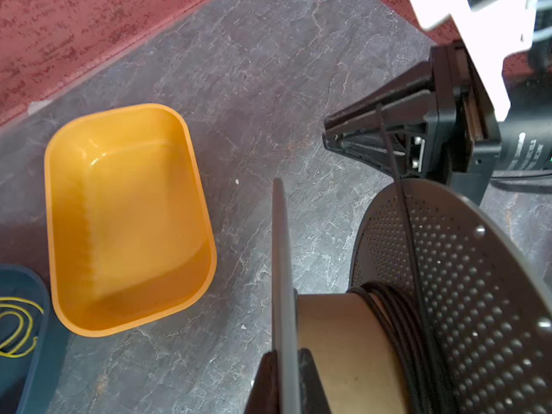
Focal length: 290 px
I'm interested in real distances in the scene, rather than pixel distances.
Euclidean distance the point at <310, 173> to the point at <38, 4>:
0.41 m
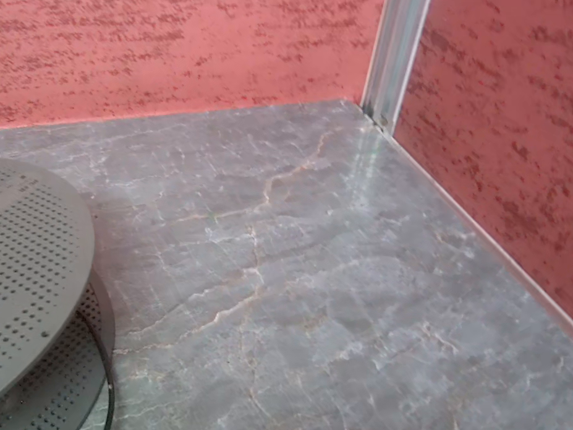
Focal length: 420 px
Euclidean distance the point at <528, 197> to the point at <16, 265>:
0.39 m
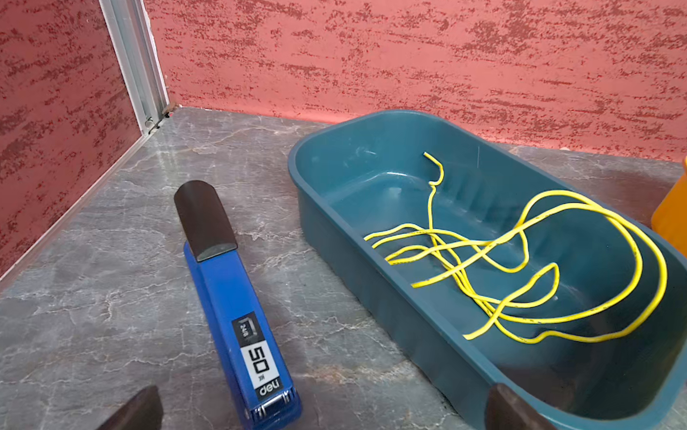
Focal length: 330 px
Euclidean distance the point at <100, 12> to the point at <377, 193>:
0.36 m
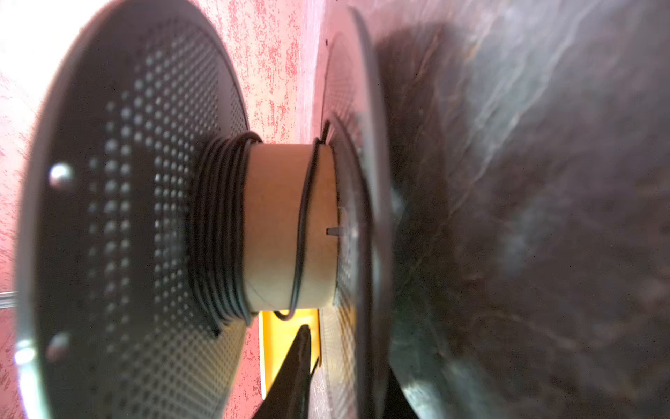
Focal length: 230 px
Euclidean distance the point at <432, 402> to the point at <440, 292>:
0.04 m
